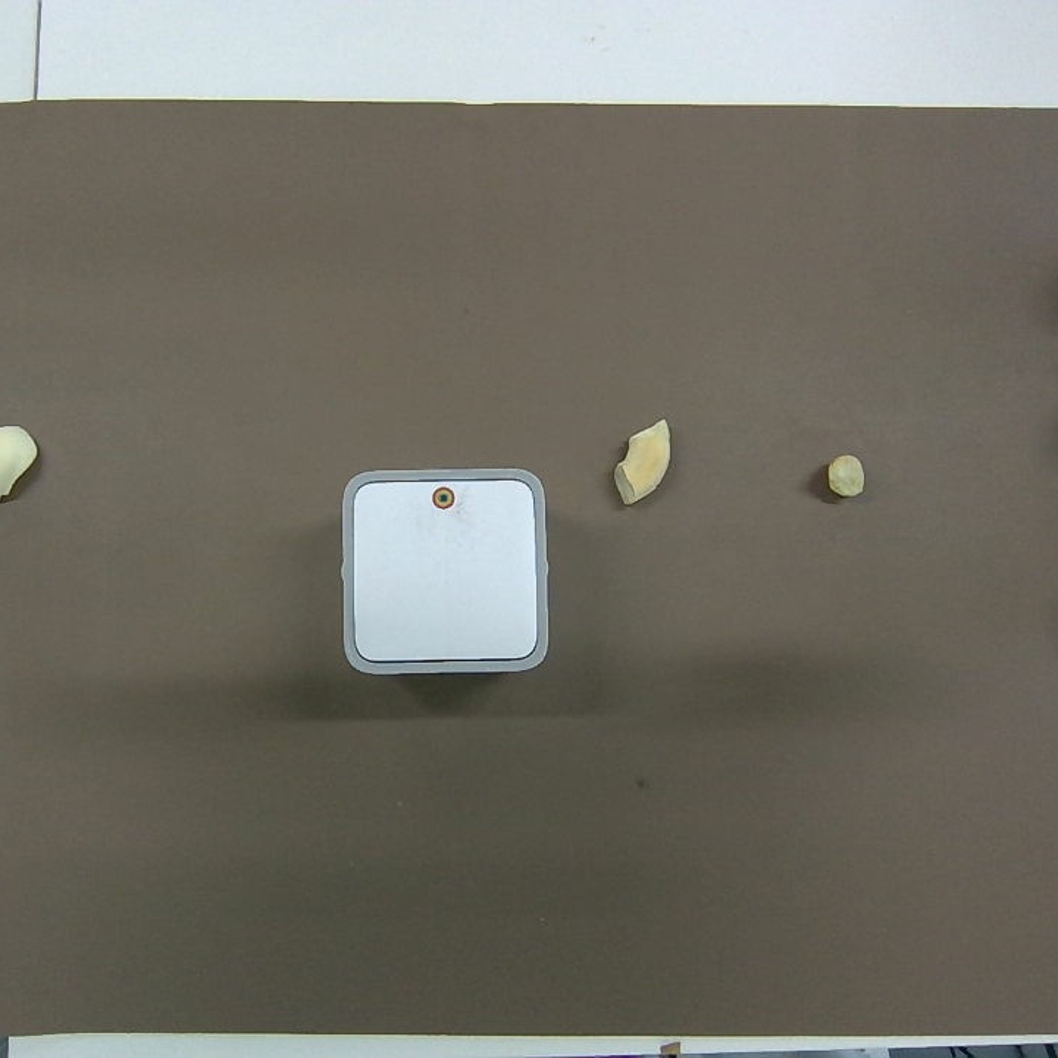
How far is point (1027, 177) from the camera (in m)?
0.89
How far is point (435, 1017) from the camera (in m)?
0.81
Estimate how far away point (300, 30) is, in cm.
91.0
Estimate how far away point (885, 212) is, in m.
0.88
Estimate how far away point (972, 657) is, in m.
0.84
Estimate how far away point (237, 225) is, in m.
0.89
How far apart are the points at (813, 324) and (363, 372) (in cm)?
39.4
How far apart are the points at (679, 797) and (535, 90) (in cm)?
63.0
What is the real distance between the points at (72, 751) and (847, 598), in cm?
66.2
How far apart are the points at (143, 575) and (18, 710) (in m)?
0.15
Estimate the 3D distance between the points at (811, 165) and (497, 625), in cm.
51.1
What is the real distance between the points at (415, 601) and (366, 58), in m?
0.51
